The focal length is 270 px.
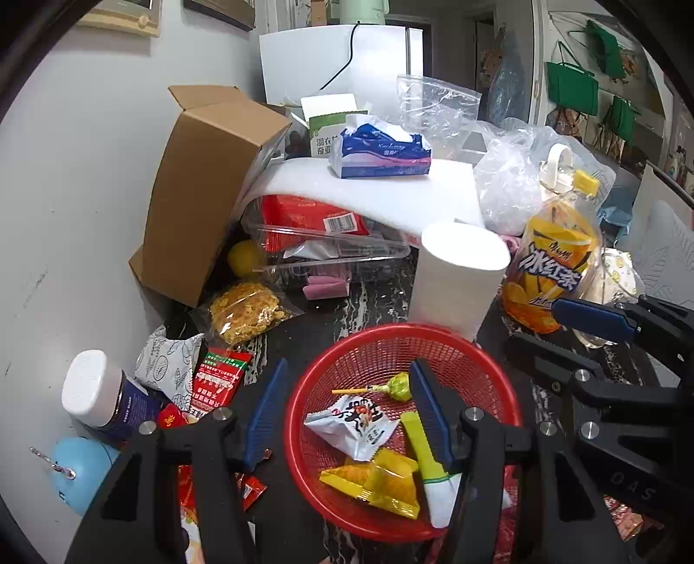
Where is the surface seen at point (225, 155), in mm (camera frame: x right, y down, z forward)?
(-105, -121, 194)

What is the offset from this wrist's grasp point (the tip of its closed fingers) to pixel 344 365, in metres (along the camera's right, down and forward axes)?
(-0.001, 0.026, 0.091)

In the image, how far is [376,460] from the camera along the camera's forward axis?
158mm

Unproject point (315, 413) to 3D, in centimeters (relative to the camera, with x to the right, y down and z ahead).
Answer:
(-2.2, 8.7, 17.9)

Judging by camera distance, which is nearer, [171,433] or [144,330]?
[171,433]

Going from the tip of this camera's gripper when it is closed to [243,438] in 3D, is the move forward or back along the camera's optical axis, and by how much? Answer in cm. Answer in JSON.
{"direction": "back", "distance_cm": 6.1}

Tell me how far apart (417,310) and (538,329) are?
17.7 cm

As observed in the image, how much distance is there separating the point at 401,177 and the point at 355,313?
22.1 centimetres

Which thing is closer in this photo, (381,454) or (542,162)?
(381,454)

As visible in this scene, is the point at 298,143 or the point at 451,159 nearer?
the point at 451,159

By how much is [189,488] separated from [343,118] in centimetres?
59.2

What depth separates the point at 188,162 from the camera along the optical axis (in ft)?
0.616

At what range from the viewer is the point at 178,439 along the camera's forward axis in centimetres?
6.5

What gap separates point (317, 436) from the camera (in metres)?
0.183

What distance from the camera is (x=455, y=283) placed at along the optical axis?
190mm

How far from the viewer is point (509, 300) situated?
0.929 ft

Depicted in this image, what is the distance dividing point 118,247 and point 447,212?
428 millimetres

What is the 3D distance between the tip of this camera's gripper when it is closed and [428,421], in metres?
0.055

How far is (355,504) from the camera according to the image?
0.148 m

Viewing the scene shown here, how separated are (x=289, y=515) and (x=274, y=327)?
20.9 centimetres

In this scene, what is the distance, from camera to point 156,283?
10.88 inches

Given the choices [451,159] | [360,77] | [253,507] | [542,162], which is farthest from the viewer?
[360,77]

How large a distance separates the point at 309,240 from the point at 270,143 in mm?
134

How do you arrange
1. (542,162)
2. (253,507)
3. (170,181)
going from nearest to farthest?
(253,507)
(170,181)
(542,162)

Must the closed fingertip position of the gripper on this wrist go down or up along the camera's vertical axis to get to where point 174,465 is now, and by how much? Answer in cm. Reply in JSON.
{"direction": "down", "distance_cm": 2.3}

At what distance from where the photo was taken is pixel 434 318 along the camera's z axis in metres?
0.225

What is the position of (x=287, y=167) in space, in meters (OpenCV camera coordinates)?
(-0.087, -0.189, 0.361)
